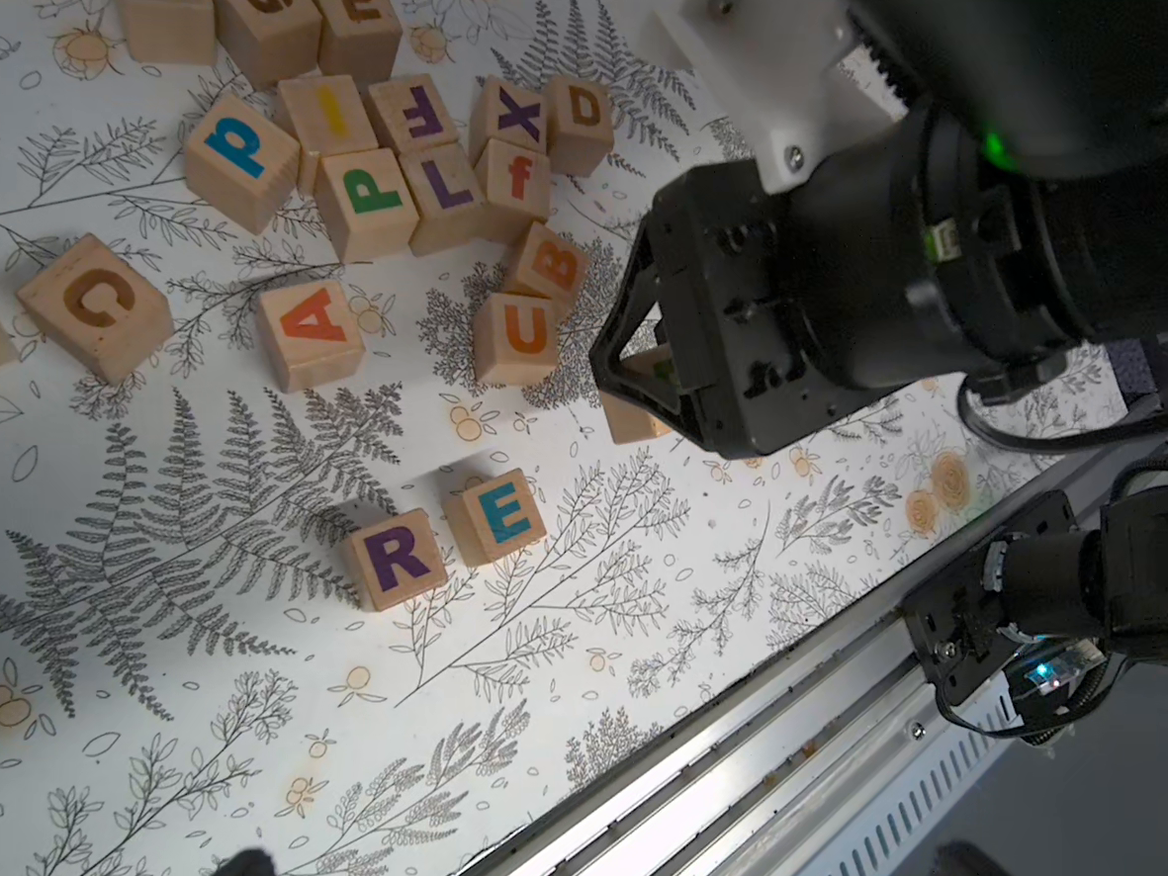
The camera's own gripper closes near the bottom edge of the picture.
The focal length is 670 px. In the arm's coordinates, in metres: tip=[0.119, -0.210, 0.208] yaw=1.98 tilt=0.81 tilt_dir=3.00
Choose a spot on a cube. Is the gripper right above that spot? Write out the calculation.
Cube: pixel (95, 305)
Going straight down, the gripper lands at: (359, 725)
Offset right in the image ~ -0.095 m
Offset up in the image ~ 0.132 m
Image right, in the arm's axes = (cos(yaw), sin(yaw)) = (cos(1.98), sin(1.98)) = (-0.398, 0.917)
Image up, in the arm's axes = (-sin(yaw), cos(yaw)) = (-0.917, -0.398)
Move = offset right * image right + offset up * image up = -0.095 * (-0.398, 0.917) + 0.132 * (-0.917, -0.398) = (-0.083, -0.140) m
Goal = tip + move = (0.119, -0.210) + (-0.083, -0.140) = (0.036, -0.350) m
Length of the move = sqrt((-0.083)**2 + (-0.140)**2) = 0.163 m
Lined up (within 0.02 m)? 0.163 >= 0.02, so no
